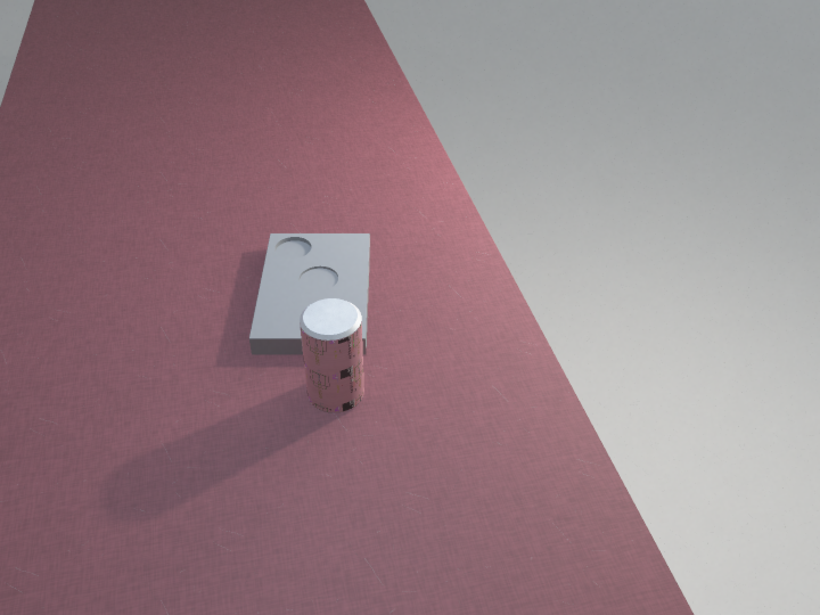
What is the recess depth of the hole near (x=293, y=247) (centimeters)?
about 0.7 centimetres
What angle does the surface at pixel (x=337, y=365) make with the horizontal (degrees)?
about 90°
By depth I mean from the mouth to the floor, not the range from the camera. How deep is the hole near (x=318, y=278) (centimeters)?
about 0.4 centimetres
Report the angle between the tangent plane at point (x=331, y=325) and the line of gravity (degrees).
about 90°
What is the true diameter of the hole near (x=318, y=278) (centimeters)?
about 5.2 centimetres
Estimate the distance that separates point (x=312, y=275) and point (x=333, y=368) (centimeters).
about 23.4 centimetres
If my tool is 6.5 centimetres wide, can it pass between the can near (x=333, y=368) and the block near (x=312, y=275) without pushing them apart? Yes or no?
no
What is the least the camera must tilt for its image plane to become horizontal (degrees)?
about 49°
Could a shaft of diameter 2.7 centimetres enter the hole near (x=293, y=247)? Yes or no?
yes
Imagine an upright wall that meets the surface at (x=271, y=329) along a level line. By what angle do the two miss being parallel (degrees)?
about 90°
